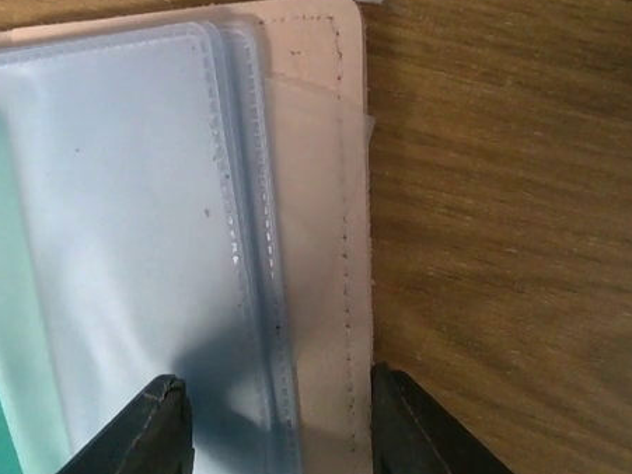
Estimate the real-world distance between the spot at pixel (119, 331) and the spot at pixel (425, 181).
~0.058 m
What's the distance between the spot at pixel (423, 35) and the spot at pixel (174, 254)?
~0.052 m
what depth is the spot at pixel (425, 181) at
~0.087 m
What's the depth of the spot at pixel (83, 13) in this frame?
~0.088 m
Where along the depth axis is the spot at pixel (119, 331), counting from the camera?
~0.096 m
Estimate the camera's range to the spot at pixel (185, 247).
~0.090 m
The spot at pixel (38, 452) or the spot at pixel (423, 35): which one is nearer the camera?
The spot at pixel (423, 35)
